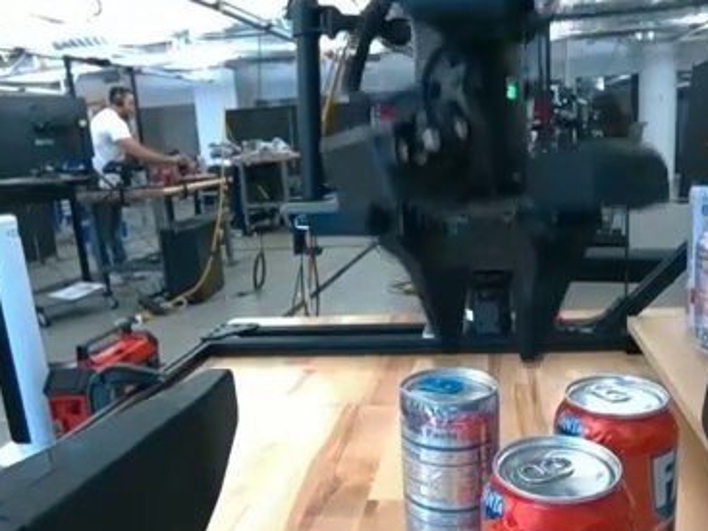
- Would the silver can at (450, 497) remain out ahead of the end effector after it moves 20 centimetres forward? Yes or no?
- No.
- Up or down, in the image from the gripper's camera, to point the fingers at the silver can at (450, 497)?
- Down.
